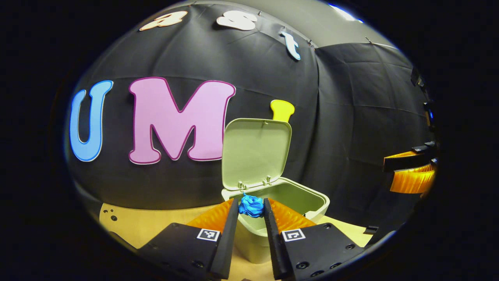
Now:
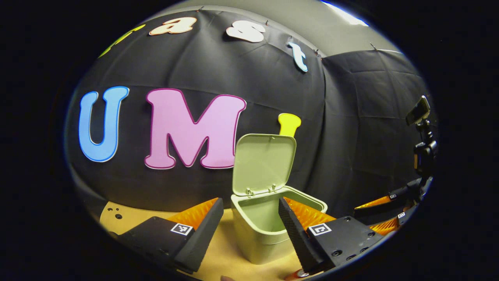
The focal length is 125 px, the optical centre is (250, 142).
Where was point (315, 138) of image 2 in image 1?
[309, 127]
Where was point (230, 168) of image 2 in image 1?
[220, 159]
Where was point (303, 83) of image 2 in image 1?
[296, 71]
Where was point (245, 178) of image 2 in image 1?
[236, 170]
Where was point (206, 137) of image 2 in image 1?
[193, 126]
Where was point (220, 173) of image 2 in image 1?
[209, 165]
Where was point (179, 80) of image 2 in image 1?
[164, 68]
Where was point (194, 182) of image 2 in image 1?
[183, 177]
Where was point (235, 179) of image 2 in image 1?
[224, 172]
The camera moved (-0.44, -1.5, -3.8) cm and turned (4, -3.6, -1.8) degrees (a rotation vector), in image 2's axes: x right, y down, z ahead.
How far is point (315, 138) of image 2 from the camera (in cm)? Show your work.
Match in image 1: (309, 127)
Lens distortion: too large to triangulate
Depth: about 81.4 cm
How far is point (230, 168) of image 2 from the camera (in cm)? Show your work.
Match in image 1: (220, 159)
Lens distortion: small
With the camera's turn undone = (220, 159) rotated by (-4, 3.6, 1.8) degrees = (227, 167)
Disparity in x = 227 - 230 = -3 px, too small to triangulate
Depth: about 49.7 cm
